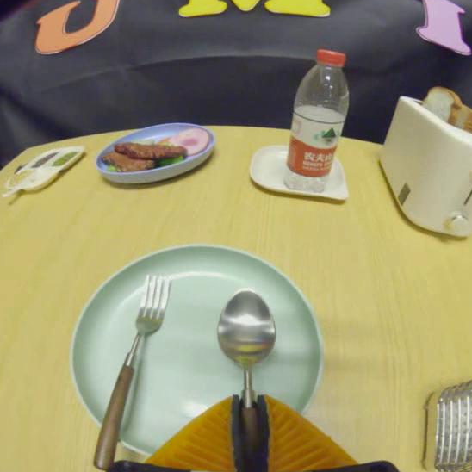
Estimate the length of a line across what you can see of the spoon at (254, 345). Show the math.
Real size ~ 3.4 cm
Endpoints: (227, 356), (275, 337)
Size in the image = sqrt((275 - 227)**2 + (356 - 337)**2) = 52 px
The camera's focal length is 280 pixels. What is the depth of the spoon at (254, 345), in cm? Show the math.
Depth = focal length * real size / size in the image = 280 * 3.4 / 52 = 18.3 cm
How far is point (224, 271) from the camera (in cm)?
25.8
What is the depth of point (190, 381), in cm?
19.9
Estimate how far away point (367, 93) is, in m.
0.463
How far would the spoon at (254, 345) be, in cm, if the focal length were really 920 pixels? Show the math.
Depth = focal length * real size / size in the image = 920 * 3.4 / 52 = 60.2 cm
